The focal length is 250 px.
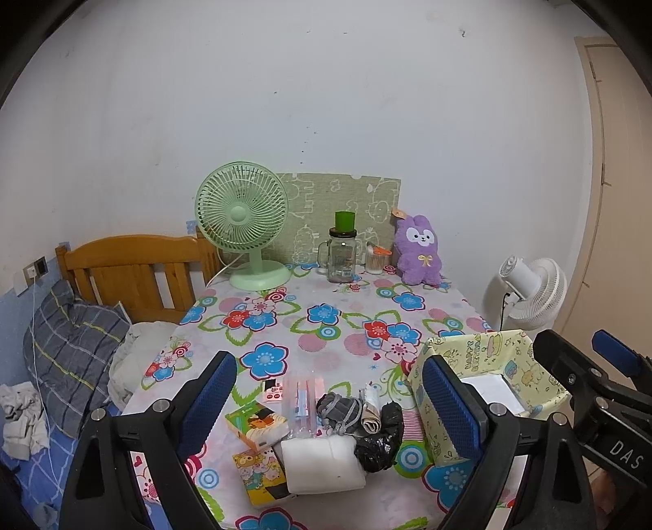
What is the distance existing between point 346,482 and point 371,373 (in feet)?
0.65

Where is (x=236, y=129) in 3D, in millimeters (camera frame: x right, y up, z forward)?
(-269, 456, 598)

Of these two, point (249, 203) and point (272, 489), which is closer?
point (272, 489)

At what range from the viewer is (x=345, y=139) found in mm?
637

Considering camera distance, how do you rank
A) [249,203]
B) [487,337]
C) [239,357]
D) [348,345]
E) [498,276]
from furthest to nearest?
[498,276]
[249,203]
[348,345]
[239,357]
[487,337]

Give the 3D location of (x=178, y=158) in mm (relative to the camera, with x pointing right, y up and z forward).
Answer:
(-473, 398, 614)

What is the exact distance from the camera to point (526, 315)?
665 mm

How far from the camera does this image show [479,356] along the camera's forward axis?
0.33m

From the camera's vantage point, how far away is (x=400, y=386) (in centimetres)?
36.1

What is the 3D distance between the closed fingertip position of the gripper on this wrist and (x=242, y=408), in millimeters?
232

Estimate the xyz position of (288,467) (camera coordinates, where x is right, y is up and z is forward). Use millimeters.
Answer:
(-43, -195, 215)

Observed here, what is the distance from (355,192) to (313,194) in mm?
125

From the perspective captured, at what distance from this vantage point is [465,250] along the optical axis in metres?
0.80

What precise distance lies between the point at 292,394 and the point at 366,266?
1.683ft

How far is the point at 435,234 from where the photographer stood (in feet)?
2.54

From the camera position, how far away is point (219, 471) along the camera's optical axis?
0.716 feet

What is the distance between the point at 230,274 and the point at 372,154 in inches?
21.62

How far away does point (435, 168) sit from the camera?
2.223 ft

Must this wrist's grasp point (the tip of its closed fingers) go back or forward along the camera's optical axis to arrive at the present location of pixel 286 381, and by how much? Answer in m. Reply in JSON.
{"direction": "forward", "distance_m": 0.217}

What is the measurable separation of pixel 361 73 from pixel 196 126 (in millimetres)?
519

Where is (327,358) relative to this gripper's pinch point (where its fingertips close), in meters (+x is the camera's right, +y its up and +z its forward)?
(-0.003, -0.092, 0.289)

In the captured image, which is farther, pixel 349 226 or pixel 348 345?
pixel 349 226

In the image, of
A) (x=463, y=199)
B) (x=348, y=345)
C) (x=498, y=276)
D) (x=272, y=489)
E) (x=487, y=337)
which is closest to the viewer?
(x=272, y=489)

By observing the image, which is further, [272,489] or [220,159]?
[220,159]

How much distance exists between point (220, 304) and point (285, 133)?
505 millimetres

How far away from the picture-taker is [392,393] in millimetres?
349

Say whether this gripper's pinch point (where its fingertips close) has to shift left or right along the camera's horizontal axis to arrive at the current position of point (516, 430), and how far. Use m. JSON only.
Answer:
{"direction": "right", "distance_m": 0.060}
